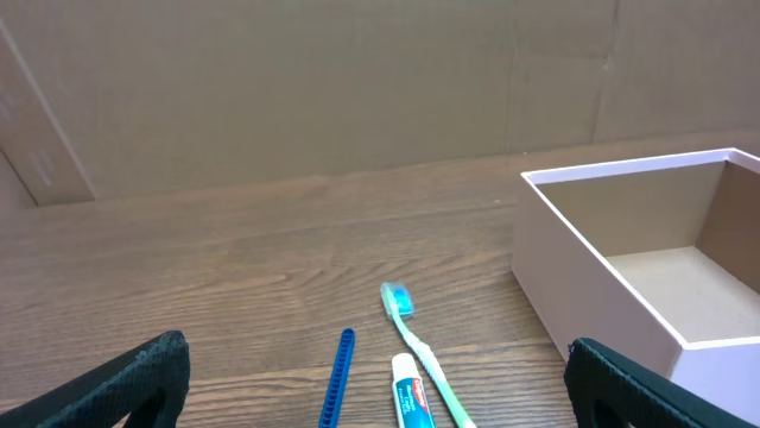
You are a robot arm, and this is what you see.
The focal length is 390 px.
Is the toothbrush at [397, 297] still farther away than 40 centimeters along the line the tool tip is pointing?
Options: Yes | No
No

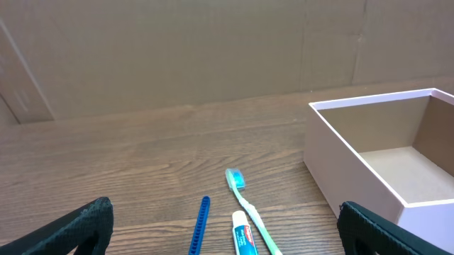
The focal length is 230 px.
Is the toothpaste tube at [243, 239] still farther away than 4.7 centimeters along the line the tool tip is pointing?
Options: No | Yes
Yes

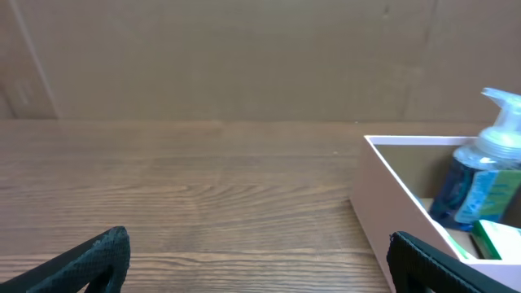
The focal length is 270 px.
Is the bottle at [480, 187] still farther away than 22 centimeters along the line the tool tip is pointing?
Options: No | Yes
No

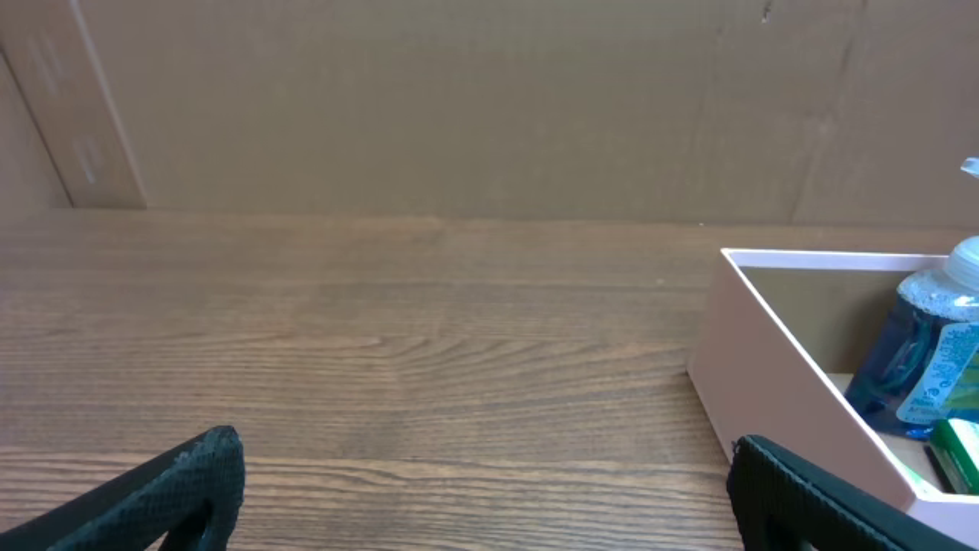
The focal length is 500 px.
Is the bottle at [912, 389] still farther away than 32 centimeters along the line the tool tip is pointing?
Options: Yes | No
No

